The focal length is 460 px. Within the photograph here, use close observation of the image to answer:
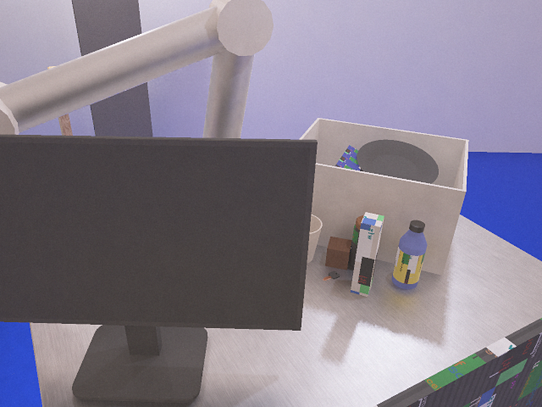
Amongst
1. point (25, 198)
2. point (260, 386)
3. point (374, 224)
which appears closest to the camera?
point (25, 198)

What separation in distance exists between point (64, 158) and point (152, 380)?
1.351ft

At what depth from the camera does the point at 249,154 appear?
61.8 cm

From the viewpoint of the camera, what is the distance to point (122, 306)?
2.480 feet

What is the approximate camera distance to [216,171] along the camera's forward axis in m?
0.63

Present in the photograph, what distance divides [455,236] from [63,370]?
3.175 feet

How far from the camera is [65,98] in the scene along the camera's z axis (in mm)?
789

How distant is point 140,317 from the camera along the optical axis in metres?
0.77

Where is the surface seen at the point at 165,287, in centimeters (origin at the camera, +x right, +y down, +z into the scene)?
(-17.1, 13.5, 73.5)

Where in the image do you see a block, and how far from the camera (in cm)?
(338, 253), 106.5 cm

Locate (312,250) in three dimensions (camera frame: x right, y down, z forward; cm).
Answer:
(9.8, 11.0, 108.2)

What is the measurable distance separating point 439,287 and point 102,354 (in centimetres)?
72.4

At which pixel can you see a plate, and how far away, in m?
(397, 160), 1.199 m

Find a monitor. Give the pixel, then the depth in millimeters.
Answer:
(127, 242), 690 millimeters

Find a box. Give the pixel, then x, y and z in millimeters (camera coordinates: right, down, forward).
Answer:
(367,253), at (197, 103, 952)

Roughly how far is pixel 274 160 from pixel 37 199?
0.35m

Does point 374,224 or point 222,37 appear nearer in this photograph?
point 222,37

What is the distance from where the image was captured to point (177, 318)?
30.31 inches

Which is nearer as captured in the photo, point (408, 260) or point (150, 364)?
point (150, 364)

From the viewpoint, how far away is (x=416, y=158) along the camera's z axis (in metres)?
1.20

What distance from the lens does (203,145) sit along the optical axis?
2.004 ft
